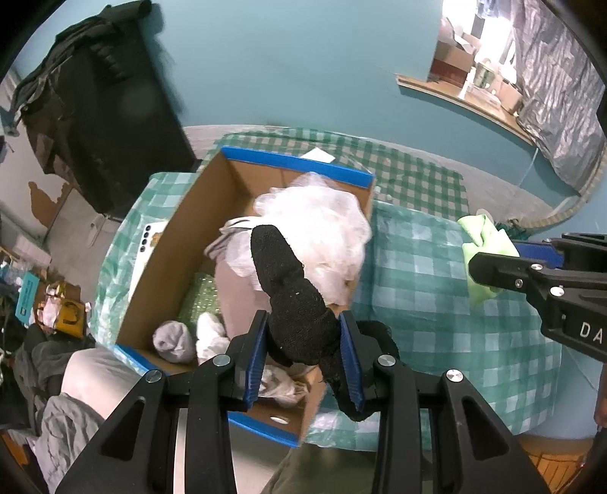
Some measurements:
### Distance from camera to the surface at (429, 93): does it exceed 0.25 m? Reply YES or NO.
YES

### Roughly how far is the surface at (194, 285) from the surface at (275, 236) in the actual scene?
0.252 m

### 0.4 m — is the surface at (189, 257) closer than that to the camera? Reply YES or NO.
YES

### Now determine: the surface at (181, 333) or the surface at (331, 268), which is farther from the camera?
The surface at (181, 333)

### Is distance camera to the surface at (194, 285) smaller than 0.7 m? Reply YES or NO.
YES

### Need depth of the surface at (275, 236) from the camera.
0.116 m

